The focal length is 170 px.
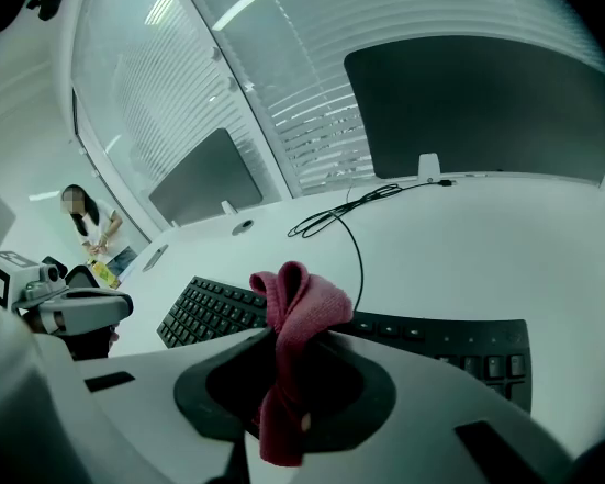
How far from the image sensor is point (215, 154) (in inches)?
15.84

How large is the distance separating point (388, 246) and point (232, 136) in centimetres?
48.4

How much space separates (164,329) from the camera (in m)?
0.199

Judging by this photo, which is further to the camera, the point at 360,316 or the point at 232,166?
the point at 232,166

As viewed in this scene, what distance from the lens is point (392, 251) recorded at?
196 mm

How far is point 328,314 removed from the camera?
90 mm

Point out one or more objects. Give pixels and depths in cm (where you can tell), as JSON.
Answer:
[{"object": "keys", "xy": [208, 306], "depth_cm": 20.2}, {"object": "person", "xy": [93, 222]}, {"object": "cloth", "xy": [290, 337], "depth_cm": 8.6}]

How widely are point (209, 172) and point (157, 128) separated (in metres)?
0.362

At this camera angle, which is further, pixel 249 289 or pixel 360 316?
pixel 249 289

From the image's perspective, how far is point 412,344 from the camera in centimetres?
9.8

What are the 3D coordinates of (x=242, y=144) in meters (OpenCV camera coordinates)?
(-0.168, -0.282, 0.417)

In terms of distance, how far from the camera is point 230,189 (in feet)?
1.581

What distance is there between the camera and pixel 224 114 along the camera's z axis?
368 millimetres

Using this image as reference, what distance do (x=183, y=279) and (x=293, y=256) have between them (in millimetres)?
293

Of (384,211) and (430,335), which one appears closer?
(430,335)

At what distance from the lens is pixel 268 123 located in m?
0.349

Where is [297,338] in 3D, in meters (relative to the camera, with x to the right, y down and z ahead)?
(-0.002, 0.054, 0.085)

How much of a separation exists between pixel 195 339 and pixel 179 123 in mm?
662
